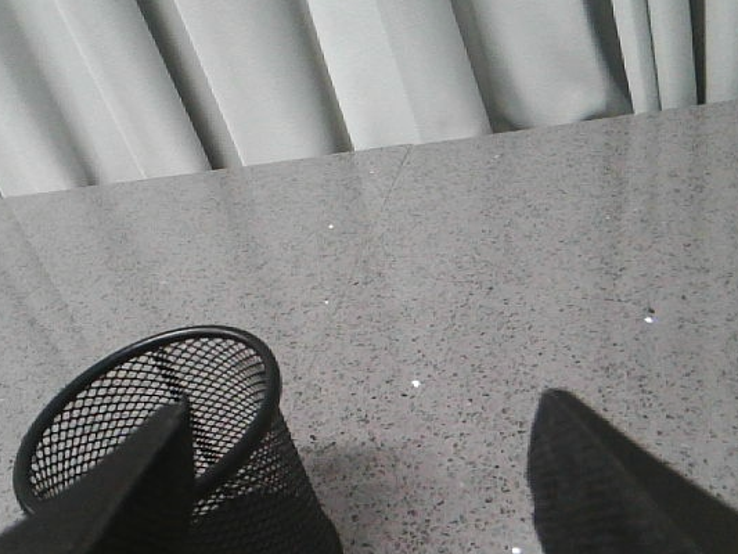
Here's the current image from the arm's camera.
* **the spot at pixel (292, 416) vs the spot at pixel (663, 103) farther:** spot at pixel (663, 103)
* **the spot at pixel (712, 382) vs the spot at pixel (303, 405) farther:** spot at pixel (303, 405)
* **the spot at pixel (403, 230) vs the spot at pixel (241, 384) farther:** spot at pixel (403, 230)
